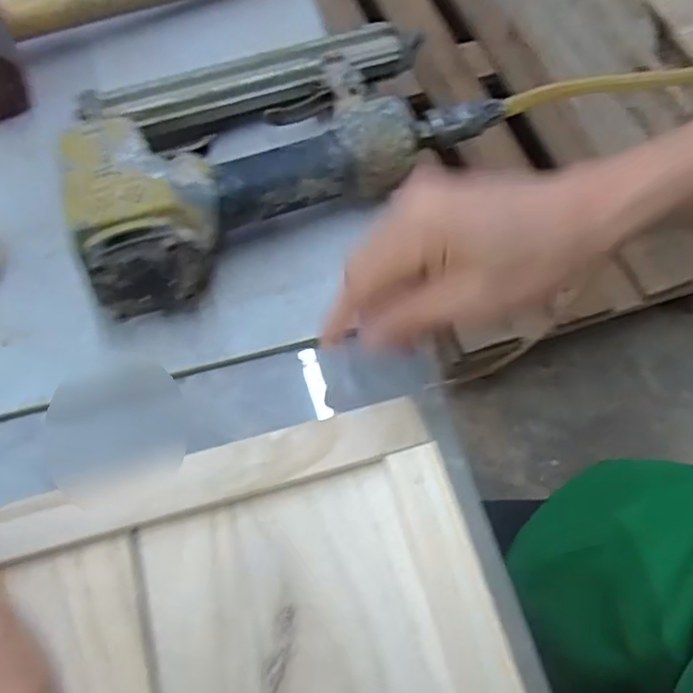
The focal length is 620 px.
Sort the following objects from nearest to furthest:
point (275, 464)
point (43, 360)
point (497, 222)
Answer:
point (497, 222) < point (275, 464) < point (43, 360)

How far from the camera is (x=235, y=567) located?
11.39 inches

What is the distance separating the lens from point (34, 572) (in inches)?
11.12

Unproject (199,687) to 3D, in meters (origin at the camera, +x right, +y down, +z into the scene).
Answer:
(-0.065, 0.151, 0.267)

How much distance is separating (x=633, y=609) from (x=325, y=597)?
0.210 metres

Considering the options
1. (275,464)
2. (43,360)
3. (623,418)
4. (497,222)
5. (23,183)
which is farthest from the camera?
(623,418)

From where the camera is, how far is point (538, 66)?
3.720 ft

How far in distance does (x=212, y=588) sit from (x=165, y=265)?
159mm

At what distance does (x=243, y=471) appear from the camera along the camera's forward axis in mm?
303

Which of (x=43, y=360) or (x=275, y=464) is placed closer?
(x=275, y=464)

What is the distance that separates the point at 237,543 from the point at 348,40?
1.062 feet

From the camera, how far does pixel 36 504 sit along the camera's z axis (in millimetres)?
297

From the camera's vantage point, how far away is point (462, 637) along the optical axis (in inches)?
11.02

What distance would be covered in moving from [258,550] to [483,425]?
2.536ft

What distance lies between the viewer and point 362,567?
11.47 inches

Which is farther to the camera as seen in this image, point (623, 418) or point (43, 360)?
point (623, 418)

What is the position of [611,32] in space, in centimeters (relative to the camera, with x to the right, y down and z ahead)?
(39.5, -46.8, 96.8)

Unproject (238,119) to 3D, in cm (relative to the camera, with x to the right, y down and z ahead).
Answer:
(-6.8, -14.2, 39.9)

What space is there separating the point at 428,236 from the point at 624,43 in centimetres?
84.1

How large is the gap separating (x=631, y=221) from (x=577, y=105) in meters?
0.881

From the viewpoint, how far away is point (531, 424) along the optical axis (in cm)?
102.6

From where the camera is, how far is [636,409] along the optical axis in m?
1.038
